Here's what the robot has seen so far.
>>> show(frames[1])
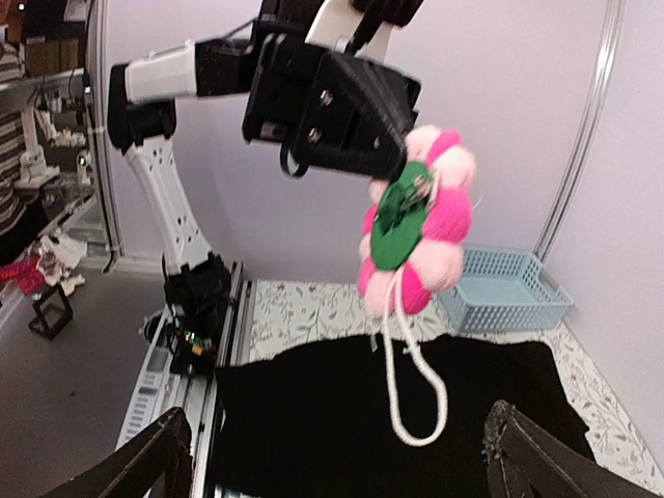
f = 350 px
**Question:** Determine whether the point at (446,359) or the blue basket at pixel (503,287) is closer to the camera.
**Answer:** point at (446,359)

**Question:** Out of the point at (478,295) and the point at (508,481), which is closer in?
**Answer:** point at (508,481)

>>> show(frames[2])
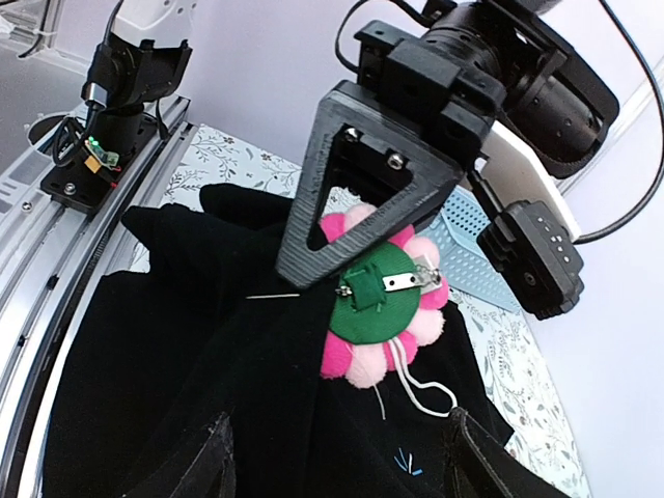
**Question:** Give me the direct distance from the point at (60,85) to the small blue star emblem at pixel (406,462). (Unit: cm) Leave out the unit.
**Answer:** 62.4

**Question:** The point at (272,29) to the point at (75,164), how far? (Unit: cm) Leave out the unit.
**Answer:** 34.1

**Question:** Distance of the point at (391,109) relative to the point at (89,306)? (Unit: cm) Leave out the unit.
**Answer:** 24.4

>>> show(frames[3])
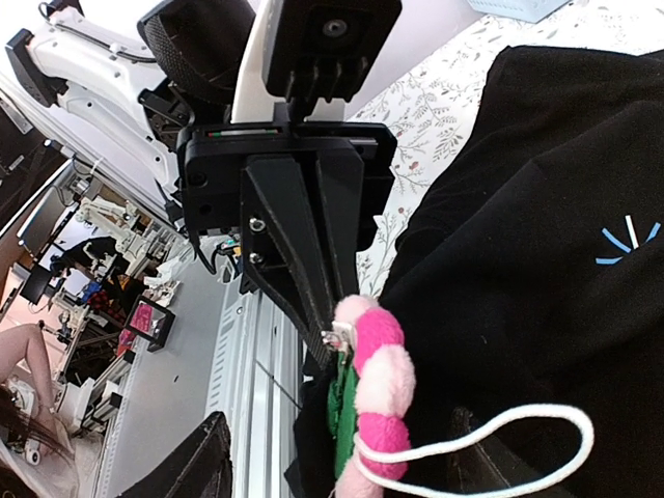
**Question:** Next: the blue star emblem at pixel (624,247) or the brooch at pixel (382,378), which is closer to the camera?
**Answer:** brooch

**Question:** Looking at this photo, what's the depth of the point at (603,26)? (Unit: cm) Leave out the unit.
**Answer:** 24.9

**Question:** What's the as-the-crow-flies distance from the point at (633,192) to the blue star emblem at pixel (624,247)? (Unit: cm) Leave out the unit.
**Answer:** 3.8

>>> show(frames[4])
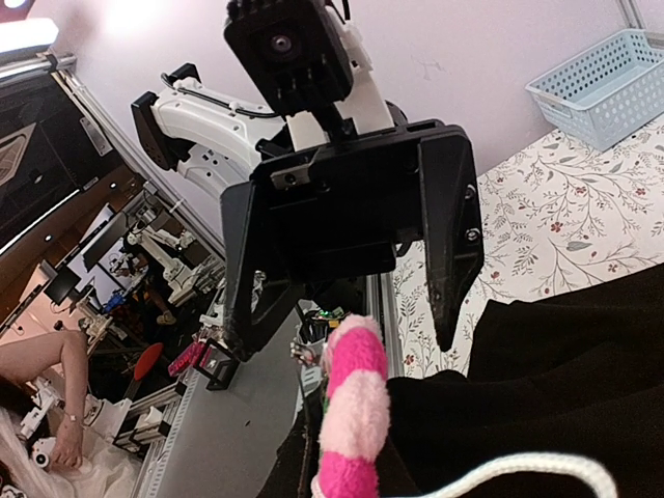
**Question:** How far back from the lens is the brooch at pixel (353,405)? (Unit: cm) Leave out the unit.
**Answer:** 6.5

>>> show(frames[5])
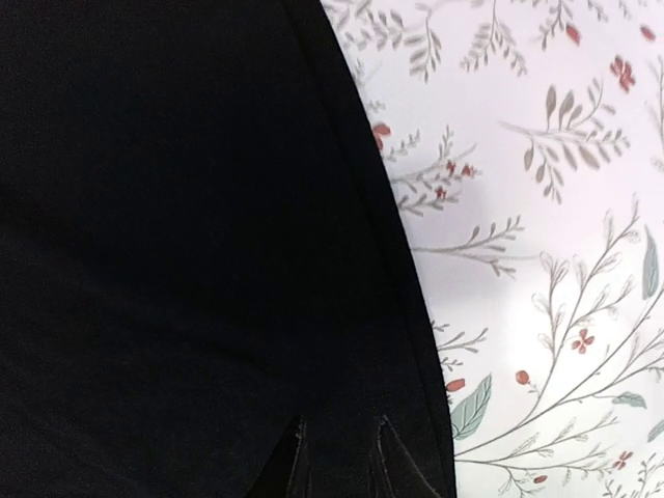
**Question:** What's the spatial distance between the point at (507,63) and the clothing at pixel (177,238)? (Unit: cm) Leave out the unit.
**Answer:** 14.3

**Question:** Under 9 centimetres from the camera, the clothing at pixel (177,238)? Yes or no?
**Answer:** No.

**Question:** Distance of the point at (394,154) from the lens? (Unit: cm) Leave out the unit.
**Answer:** 12.1

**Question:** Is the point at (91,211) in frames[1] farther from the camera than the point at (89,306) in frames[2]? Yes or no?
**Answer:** Yes.

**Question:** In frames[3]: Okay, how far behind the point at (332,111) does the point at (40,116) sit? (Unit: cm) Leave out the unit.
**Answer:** 36.3

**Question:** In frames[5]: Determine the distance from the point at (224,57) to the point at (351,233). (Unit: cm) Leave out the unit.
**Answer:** 8.0

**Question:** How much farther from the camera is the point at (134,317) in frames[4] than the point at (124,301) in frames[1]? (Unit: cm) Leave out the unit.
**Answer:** 265.2

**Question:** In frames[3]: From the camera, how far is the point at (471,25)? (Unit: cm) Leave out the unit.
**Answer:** 46.5

